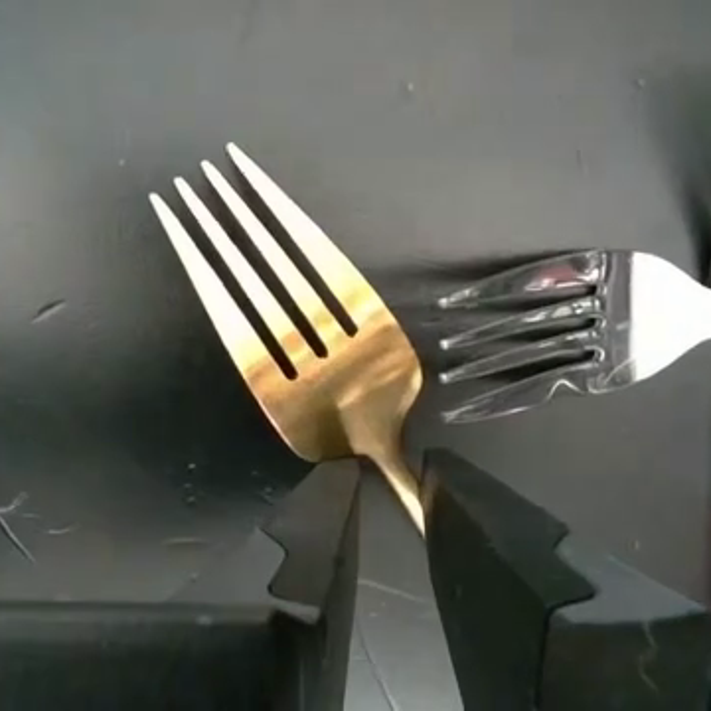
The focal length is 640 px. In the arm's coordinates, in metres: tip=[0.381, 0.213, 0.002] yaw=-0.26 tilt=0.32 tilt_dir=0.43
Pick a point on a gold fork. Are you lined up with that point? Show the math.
Gold fork: pixel (336, 403)
Where the gripper would land: (385, 472)
Offset right in the picture ≈ -0.008 m
Offset up in the picture ≈ 0.012 m
Picture right, in the arm's axes = (cos(yaw), sin(yaw)) = (cos(-0.26), sin(-0.26)) = (0.966, -0.257)
Picture up, in the arm's axes = (-sin(yaw), cos(yaw)) = (0.257, 0.966)
Move = offset right × picture right + offset up × picture up = -0.008 × (0.966, -0.257) + 0.012 × (0.257, 0.966) = (-0.005, 0.014) m
New position = tip + move = (0.381, 0.213) + (-0.005, 0.014) = (0.376, 0.227) m
Distance to move = √((-0.005)² + 0.014²) = 0.015 m
Lined up (within 0.02 m)? 0.015 < 0.02, so yes
